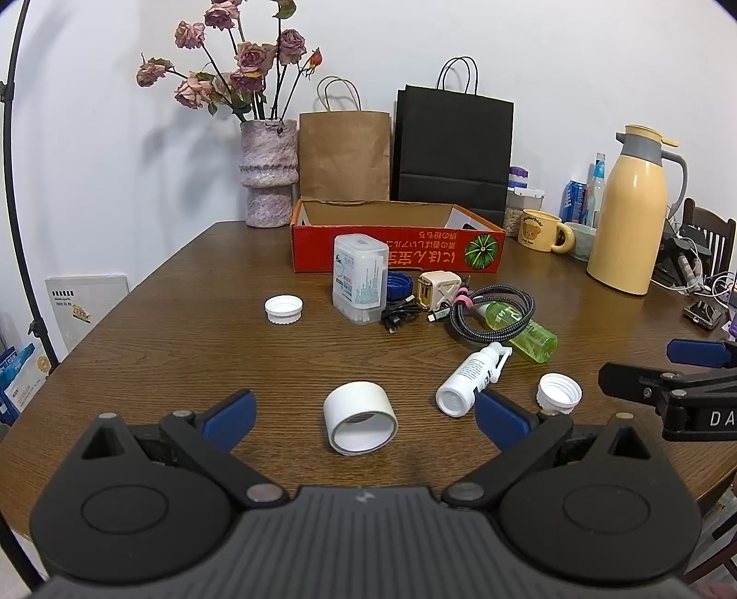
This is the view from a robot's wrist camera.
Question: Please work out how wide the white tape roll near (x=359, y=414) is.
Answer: approximately 4.2 centimeters

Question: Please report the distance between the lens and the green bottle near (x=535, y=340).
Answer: approximately 30.5 centimeters

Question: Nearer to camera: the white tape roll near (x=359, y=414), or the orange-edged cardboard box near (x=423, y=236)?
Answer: the white tape roll

